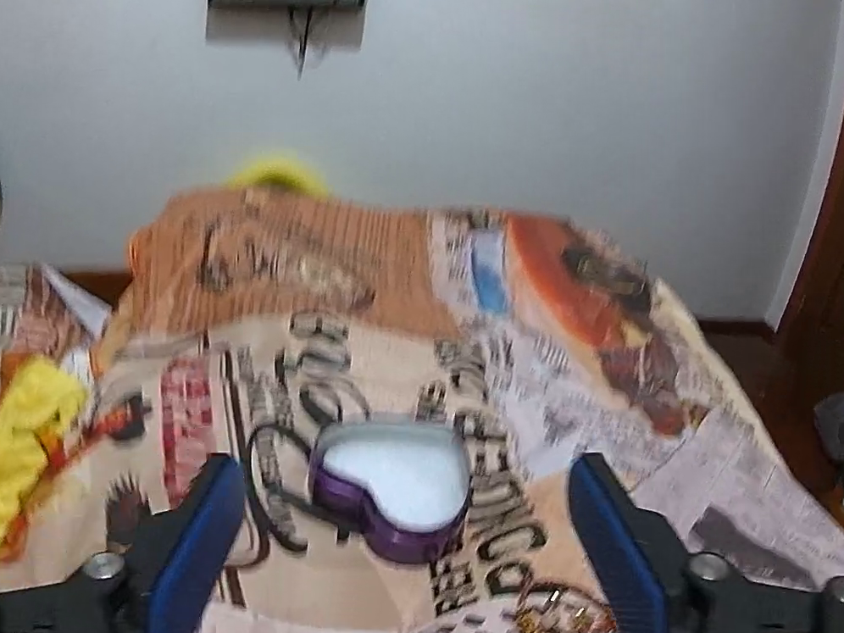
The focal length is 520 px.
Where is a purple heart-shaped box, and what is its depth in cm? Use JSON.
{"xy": [398, 477], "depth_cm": 31.5}
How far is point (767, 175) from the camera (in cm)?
162.8
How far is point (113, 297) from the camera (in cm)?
80.9
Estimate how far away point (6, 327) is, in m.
0.725
